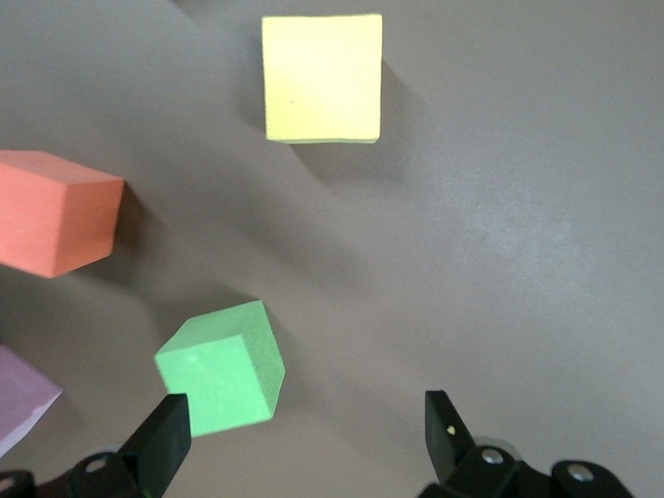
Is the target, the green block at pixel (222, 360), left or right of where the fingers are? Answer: left
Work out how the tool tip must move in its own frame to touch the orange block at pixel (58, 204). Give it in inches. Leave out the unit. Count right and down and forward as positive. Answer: (-5.6, -3.1, 2.7)
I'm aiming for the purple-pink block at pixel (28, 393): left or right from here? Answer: left
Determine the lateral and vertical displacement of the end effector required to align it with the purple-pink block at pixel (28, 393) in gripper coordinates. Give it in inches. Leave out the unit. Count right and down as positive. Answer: (-8.5, 2.5)
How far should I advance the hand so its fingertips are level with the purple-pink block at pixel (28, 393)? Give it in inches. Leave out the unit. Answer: 5.1
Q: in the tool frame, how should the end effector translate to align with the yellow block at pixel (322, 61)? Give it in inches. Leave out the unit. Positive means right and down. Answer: (0.2, -5.9)
